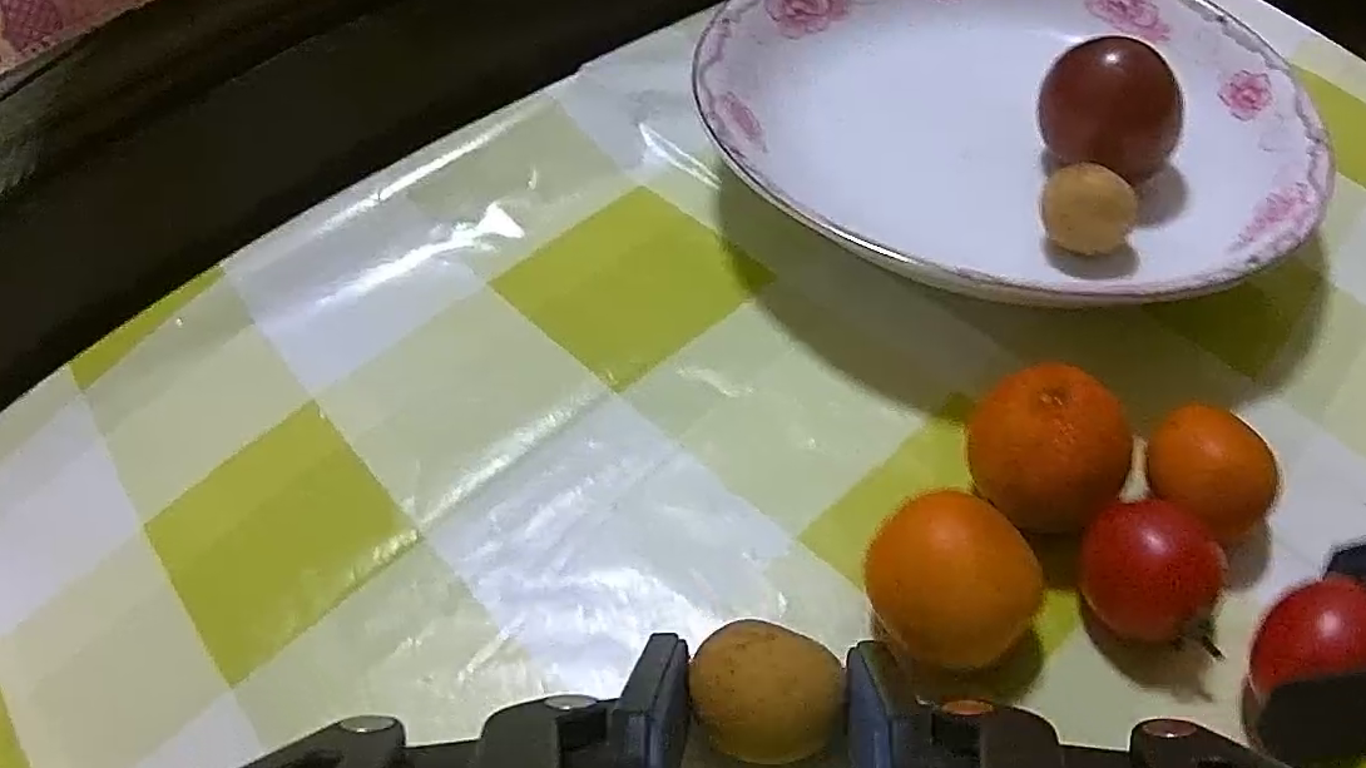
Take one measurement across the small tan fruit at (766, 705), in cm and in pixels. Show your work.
True size ≈ 2.4 cm
Endpoints: (766, 623), (766, 766)
Apparent size = 766 - 623 = 143 px
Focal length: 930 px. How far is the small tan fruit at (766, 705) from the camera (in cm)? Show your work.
Distance from the camera = focal length · true size / apparent size = 930 · 2.4 / 143 = 15.6 cm
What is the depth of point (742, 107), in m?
0.25
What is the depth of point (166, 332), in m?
0.23
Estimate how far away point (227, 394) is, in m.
0.21
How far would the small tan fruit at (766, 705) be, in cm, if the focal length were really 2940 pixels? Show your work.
Distance from the camera = focal length · true size / apparent size = 2940 · 2.4 / 143 = 49.3 cm
